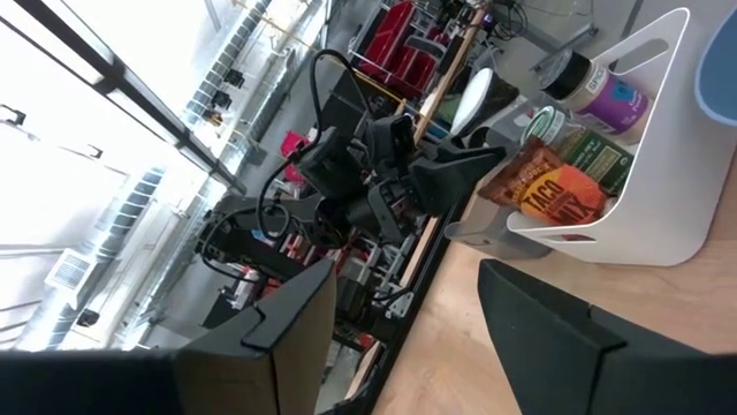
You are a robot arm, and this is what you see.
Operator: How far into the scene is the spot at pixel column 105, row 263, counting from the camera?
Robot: 3.684m.
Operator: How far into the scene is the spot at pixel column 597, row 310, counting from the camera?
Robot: 0.072m.
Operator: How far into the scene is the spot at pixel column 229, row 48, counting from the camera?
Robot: 3.859m.
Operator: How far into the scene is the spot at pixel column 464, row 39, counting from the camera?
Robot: 2.337m.
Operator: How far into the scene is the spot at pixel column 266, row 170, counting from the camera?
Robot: 4.779m.
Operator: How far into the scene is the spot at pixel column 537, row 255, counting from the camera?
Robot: 0.437m.
